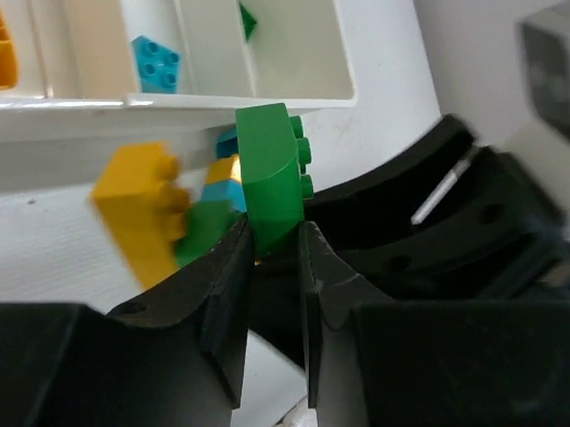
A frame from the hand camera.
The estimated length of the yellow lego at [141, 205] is 0.042 m.
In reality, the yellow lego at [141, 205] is 0.030 m wide.
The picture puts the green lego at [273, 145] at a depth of 0.139 m.
